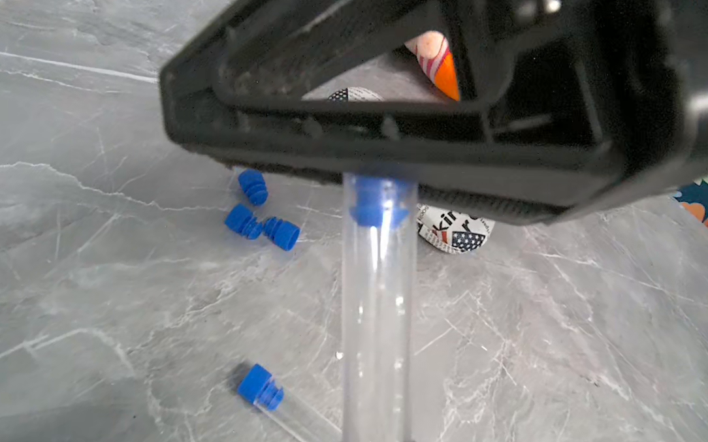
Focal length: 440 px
As for the point at (67, 412) and the newsprint-patterned can seen at (454, 235), the farther away is the newsprint-patterned can seen at (454, 235).
The depth of the point at (277, 441) is 21.9 cm.
The distance between the lens and the point at (489, 244) is 34.3 cm.
The distance from the newsprint-patterned can seen at (454, 235) to the point at (489, 244) is 5.9 cm.
From the lens, the point at (130, 392) is about 21.4 cm away.
Along the camera's viewing axis, the point at (290, 7) is 7.9 cm out.
